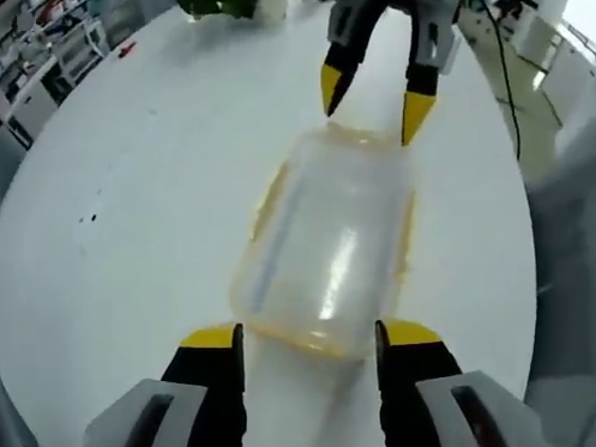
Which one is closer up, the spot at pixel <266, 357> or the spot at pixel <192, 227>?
That would be the spot at pixel <266, 357>.
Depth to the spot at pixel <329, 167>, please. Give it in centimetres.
Around 28.5 cm.
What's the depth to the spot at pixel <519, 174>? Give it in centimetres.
The depth is 26.0 cm.
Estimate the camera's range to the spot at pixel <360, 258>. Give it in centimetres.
Roughly 23.9 cm from the viewpoint.
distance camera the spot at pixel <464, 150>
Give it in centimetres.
The depth is 28.3 cm.
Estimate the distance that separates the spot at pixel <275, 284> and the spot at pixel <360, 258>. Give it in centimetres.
~8.5 cm
